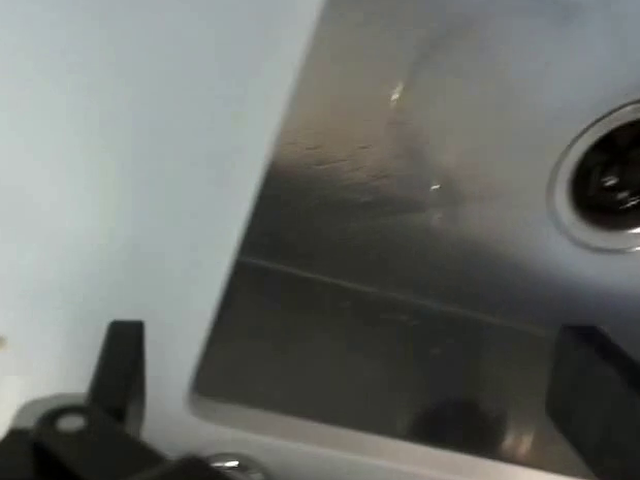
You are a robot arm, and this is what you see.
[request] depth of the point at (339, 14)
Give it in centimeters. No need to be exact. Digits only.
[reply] 47
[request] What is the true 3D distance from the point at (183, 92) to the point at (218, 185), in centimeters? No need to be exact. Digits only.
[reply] 4
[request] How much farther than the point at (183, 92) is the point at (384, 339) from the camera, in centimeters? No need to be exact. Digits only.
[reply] 29
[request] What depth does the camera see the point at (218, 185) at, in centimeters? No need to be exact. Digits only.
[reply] 32
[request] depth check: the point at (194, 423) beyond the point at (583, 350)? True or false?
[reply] True
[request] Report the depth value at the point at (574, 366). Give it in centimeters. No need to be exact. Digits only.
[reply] 16
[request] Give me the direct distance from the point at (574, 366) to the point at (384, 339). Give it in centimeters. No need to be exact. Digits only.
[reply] 43
